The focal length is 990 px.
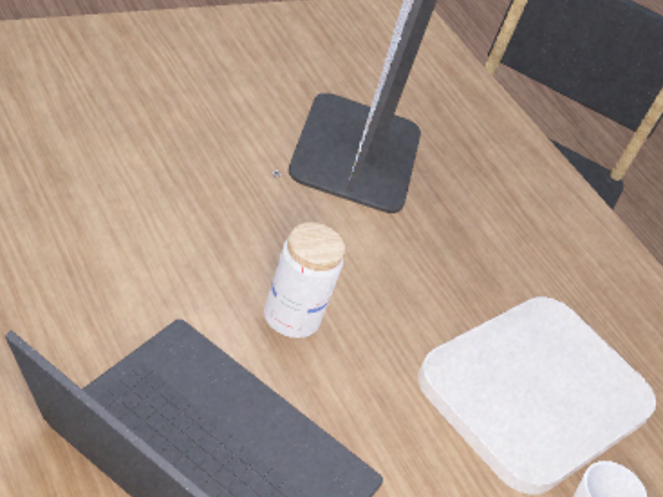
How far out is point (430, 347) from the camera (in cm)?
122.3

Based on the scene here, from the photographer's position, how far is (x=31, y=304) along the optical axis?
1.113 meters

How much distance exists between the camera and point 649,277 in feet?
4.690

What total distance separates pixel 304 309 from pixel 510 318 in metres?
0.307

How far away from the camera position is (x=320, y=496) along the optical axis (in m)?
1.018

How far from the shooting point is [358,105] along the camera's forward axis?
1.525 m

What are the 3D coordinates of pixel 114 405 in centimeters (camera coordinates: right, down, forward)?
(-22.8, 16.5, 103.1)

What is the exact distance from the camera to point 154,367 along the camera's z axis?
3.543 ft

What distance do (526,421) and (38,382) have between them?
580 millimetres

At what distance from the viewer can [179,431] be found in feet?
3.381

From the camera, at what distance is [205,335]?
1146 mm

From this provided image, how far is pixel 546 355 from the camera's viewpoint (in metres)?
1.261

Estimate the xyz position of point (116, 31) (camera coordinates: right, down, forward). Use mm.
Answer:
(-324, -325, 1517)

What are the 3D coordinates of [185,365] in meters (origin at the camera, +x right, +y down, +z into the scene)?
(-0.162, 0.131, 1.092)
